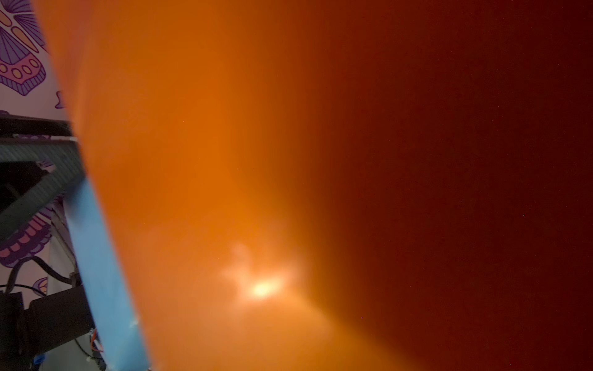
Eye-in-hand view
point (46, 253) vs point (226, 315) closest	point (226, 315)
point (51, 107) camera range	17.3 in
point (227, 344) z distance from camera	2.7 in
point (213, 345) camera range	2.5 in
range to point (355, 325)	2.8 in
measured depth of point (382, 325)	3.6 in
measured distance point (355, 325) to point (213, 345)	1.8 in
